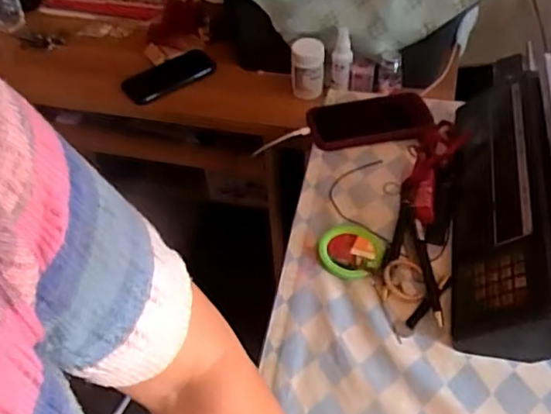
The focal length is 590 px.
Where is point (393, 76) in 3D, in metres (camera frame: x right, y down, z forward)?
(0.198, -0.219, 0.999)

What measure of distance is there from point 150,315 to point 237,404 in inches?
3.75

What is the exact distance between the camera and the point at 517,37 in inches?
58.56

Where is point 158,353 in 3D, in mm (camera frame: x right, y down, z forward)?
(-66, 83, 330)

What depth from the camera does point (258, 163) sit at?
1082 millimetres

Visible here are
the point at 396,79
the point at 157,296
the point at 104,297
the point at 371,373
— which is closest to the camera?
the point at 104,297

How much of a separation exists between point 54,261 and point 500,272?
1.396 ft

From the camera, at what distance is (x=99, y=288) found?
281mm

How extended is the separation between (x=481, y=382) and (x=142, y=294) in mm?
357

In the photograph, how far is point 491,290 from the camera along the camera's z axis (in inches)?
21.52

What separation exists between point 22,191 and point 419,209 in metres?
0.501

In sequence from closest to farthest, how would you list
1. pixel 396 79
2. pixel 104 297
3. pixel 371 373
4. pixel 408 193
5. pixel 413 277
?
1. pixel 104 297
2. pixel 371 373
3. pixel 413 277
4. pixel 408 193
5. pixel 396 79

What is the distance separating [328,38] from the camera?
101.5 centimetres

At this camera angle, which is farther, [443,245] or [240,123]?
[240,123]

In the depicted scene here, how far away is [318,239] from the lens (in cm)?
64.7

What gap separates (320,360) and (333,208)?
19.8 centimetres

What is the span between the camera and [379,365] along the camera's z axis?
54.5cm

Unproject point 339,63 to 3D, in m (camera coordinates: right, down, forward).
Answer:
(0.109, -0.246, 1.015)

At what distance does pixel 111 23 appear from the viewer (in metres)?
1.278

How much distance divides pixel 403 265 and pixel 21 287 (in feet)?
1.498

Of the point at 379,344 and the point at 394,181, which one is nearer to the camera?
the point at 379,344

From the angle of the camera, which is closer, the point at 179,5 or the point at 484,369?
the point at 484,369

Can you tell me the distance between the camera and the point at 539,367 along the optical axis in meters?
0.542
